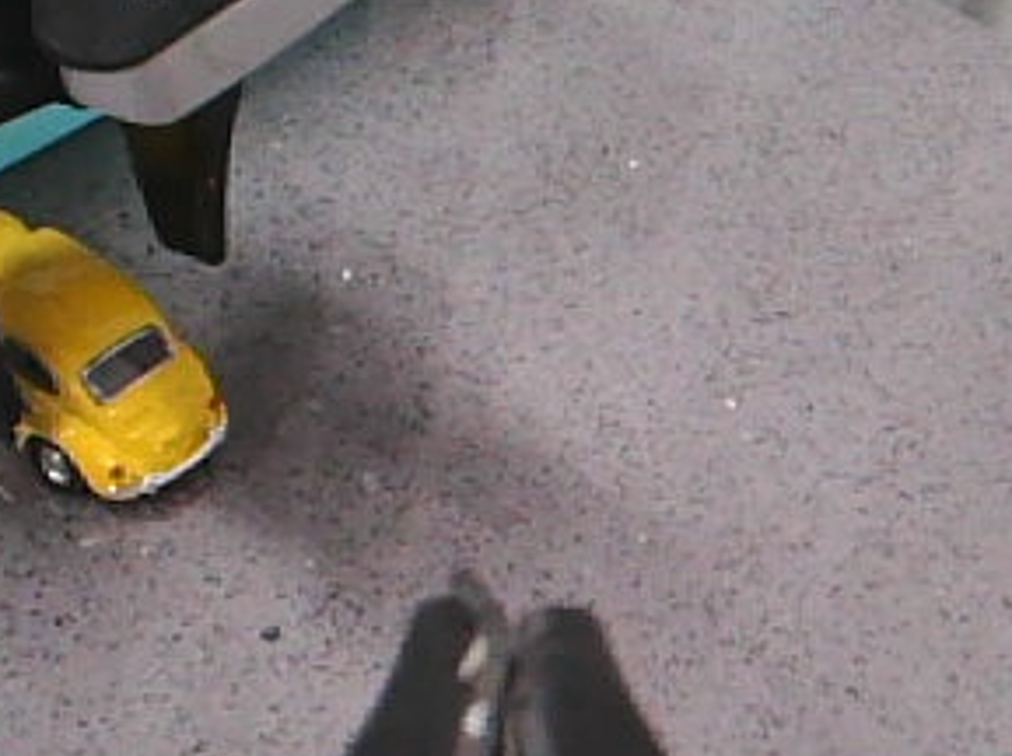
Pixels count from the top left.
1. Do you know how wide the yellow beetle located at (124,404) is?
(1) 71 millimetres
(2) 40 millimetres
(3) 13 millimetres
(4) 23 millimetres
2
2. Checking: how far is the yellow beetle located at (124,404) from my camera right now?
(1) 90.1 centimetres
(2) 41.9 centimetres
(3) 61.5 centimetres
2
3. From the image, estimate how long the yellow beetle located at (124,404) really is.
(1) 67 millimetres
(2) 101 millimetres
1
